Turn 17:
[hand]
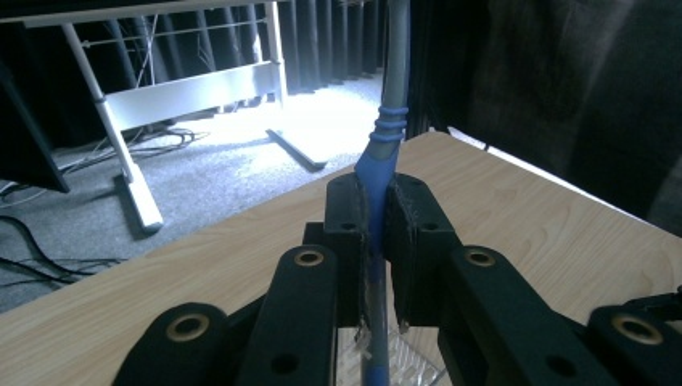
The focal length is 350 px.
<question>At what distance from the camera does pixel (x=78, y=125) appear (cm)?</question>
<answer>Pixel (x=78, y=125) sits about 180.7 cm away.</answer>
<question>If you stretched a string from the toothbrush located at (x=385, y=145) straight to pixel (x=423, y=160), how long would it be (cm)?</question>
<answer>That's roughly 45.8 cm.</answer>
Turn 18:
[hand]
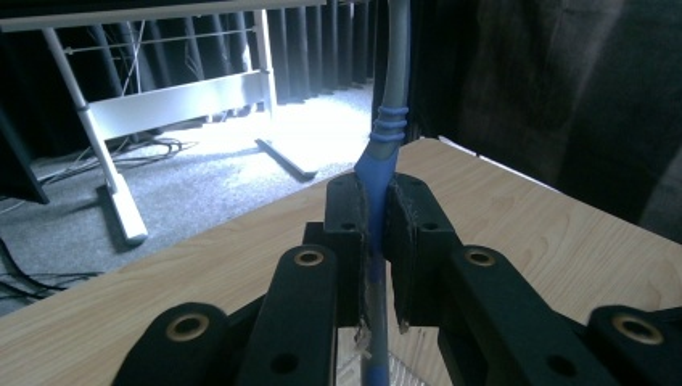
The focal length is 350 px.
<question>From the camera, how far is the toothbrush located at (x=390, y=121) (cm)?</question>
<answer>It's roughly 9.3 cm from the lens.</answer>
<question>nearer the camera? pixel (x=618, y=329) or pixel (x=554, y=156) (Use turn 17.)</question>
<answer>Pixel (x=618, y=329) is closest.</answer>
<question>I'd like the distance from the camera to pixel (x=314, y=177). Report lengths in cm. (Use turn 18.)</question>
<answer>I'd estimate 162.7 cm.</answer>
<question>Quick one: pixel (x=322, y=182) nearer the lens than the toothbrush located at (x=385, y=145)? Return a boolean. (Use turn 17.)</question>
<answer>false</answer>
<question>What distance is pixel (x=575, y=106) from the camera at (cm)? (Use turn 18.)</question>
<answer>It's about 111.7 cm away.</answer>
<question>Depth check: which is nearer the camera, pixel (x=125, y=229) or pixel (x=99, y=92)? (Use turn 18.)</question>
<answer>Pixel (x=125, y=229) is in front.</answer>
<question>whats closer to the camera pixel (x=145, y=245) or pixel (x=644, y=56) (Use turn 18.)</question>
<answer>That would be pixel (x=644, y=56).</answer>
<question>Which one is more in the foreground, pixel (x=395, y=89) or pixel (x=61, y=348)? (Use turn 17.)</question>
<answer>The nearer one is pixel (x=395, y=89).</answer>
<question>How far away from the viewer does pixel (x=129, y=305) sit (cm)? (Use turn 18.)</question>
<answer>That's 31.4 cm.</answer>
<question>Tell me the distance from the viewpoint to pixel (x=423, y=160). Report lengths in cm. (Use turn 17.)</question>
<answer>Roughly 53.6 cm from the viewpoint.</answer>
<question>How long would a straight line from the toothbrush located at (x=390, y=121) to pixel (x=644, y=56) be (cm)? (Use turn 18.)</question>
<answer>About 122.2 cm, straight-line.</answer>
